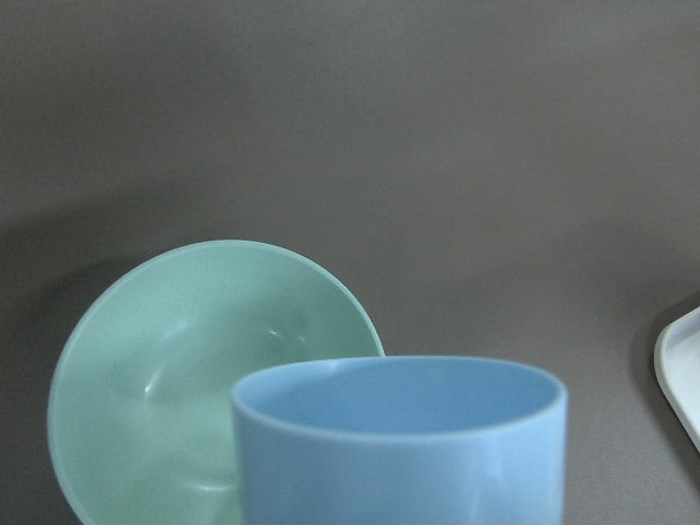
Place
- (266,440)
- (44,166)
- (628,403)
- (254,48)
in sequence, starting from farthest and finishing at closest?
(254,48), (628,403), (44,166), (266,440)

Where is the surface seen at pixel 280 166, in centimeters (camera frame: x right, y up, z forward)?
(-4.2, 5.9, 30.3)

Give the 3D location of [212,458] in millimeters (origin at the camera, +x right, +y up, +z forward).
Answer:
(-66, -92, 243)

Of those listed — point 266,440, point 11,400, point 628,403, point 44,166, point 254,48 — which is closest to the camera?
point 266,440

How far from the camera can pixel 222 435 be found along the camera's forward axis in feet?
0.81

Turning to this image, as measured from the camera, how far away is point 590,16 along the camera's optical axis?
0.41 meters

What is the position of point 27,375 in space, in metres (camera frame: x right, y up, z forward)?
(-0.152, -0.052, 0.238)

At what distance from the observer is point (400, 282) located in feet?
0.97

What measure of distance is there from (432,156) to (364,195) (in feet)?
0.18

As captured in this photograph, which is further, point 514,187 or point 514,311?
point 514,187

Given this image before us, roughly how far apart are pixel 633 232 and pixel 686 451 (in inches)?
5.54

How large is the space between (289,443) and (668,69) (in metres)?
0.44

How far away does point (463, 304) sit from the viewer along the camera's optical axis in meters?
0.30

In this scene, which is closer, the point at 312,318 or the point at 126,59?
the point at 312,318

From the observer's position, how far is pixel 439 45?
36.5 centimetres

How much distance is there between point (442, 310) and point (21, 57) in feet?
0.92

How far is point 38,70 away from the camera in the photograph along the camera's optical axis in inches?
11.31

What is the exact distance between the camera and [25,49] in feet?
0.95

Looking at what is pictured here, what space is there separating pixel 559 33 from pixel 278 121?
24.4 centimetres

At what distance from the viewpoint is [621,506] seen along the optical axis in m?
0.28

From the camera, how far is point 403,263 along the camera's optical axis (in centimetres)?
30.0

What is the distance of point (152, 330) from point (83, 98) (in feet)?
0.47

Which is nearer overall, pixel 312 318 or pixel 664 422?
pixel 312 318
